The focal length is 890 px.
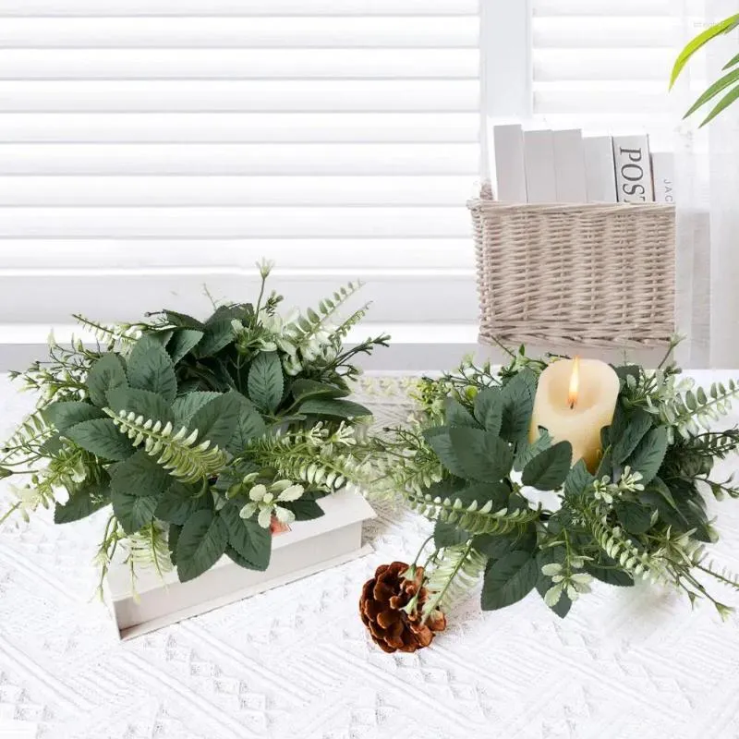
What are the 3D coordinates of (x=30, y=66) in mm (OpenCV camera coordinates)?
(-720, -643, 1886)

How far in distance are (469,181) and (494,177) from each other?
19.3 inches

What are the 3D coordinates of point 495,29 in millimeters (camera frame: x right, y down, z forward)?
(257, -695, 1815)

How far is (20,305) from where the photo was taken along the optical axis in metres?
2.04

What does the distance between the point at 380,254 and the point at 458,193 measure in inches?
8.7

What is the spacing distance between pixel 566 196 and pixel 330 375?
2.75 ft

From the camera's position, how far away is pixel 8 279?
2021mm

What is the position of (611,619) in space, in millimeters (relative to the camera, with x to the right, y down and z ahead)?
(157, 161, 575)

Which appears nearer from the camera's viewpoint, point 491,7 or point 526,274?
point 526,274

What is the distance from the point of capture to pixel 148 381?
2.17 feet

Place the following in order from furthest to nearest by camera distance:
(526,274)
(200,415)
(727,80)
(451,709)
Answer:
(526,274) → (727,80) → (200,415) → (451,709)

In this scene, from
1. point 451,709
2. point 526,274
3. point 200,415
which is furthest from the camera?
point 526,274

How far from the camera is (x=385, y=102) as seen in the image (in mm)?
1910

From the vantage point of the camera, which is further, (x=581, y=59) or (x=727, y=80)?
(x=581, y=59)

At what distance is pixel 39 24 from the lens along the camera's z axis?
188 cm

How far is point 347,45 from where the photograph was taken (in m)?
1.87

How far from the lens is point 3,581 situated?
0.63 meters

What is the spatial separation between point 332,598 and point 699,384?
559mm

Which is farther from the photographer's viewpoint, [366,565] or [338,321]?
[338,321]

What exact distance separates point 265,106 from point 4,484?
1331mm

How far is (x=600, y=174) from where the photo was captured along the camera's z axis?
4.84ft

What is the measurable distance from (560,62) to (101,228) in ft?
3.50

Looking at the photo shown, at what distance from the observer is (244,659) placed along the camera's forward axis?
0.55 metres
